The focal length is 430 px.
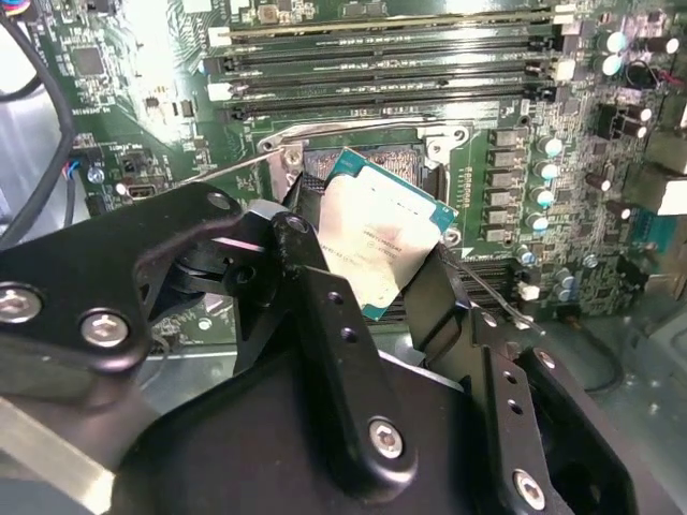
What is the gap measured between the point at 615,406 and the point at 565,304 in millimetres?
70

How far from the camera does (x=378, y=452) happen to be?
0.06 m

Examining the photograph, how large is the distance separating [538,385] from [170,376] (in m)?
0.20

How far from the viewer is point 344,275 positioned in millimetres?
155

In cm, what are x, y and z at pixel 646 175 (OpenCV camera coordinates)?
(15.1, -3.9, 20.8)

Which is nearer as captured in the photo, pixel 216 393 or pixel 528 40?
pixel 216 393

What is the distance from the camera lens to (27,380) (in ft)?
0.18

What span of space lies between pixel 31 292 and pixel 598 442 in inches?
4.47

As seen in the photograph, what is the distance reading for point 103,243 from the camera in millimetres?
77

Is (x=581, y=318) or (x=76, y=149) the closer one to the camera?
(x=76, y=149)

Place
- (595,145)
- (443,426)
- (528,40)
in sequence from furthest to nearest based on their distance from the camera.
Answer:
(595,145), (528,40), (443,426)

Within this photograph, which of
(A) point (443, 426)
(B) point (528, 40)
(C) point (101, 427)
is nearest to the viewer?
(C) point (101, 427)

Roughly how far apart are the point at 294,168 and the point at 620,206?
0.17 metres

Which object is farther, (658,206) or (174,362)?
(174,362)

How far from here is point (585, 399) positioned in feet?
0.35

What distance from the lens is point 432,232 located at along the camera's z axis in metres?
0.15

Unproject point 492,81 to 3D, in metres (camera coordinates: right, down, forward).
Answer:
(0.070, -0.081, 0.196)

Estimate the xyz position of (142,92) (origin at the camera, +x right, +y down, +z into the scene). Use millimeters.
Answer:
(-93, -75, 196)

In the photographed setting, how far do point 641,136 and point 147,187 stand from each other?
0.787ft

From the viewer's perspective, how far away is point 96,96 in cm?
19.6

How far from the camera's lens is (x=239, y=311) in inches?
4.39

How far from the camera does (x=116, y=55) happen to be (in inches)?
7.41

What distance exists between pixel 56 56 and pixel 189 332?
15.8cm
